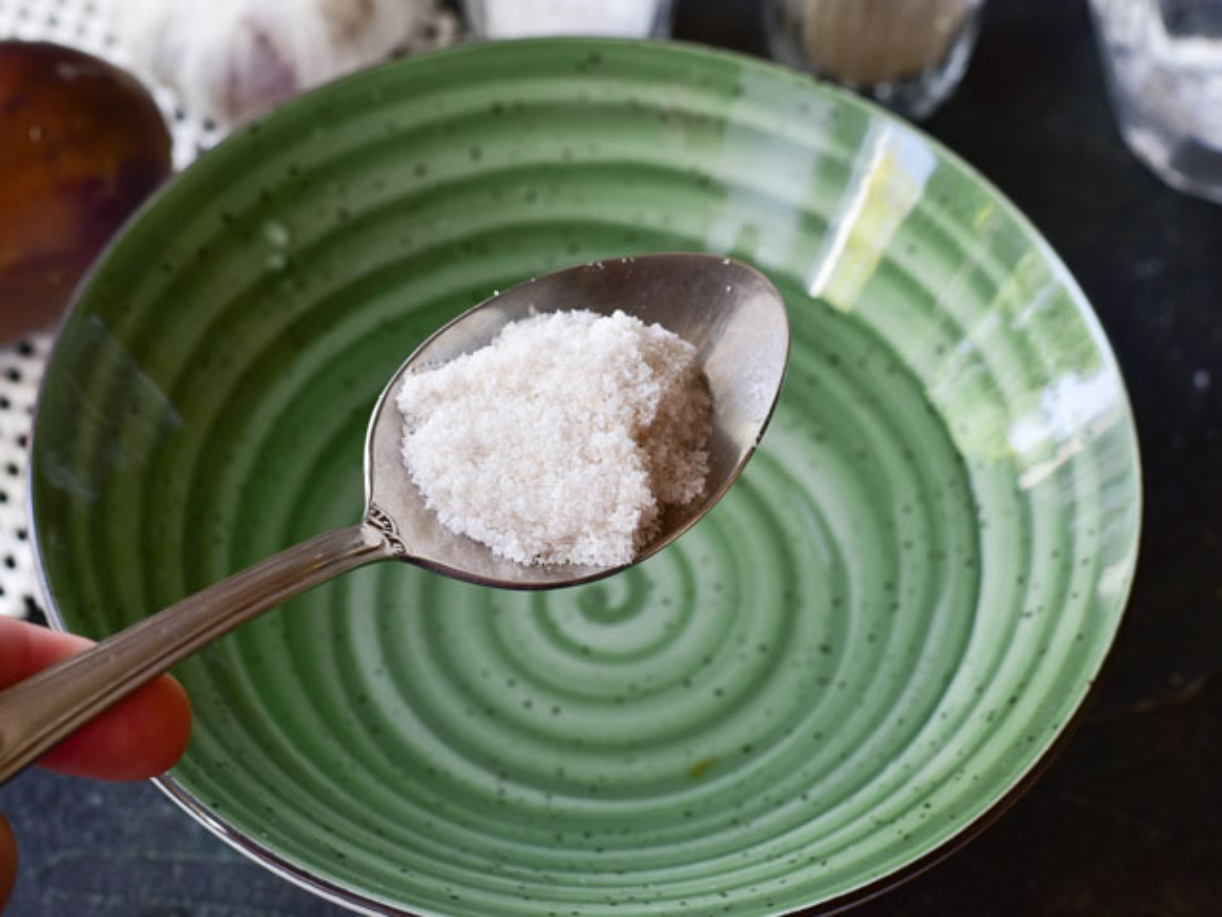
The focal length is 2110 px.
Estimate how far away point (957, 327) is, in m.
0.306
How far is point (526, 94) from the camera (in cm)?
31.7
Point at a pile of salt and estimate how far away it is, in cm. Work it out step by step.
Position in the image: (562, 436)
Opposite edges: (405, 463), (707, 413)
Apparent span = sqrt((707 - 405)^2 + (463 - 413)^2) = 306 px
Real span ≈ 4.0 cm
Depth = focal length * real span / apparent span = 2110 * 4.0 / 306 = 27.6 cm
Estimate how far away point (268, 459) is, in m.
0.310
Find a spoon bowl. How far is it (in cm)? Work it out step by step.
Position in the image: (604, 287)
Opposite edges: (371, 520), (779, 295)
Apparent span = sqrt((779 - 371)^2 + (520 - 295)^2) = 466 px
Real span ≈ 6.5 cm
Depth = focal length * real span / apparent span = 2110 * 6.5 / 466 = 29.4 cm
